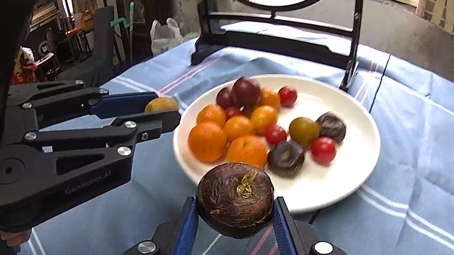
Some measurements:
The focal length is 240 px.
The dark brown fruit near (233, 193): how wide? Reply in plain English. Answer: That'd be about 4.0 cm.
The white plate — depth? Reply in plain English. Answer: Its depth is about 23.8 cm.
